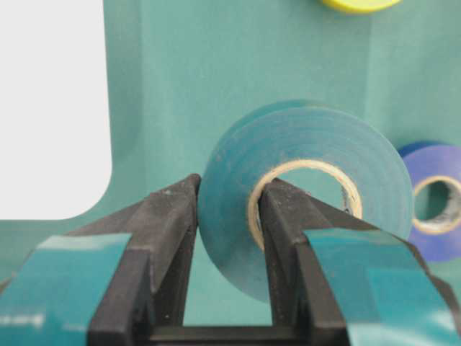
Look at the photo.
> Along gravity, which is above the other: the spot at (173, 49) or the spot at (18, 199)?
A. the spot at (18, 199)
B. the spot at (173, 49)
A.
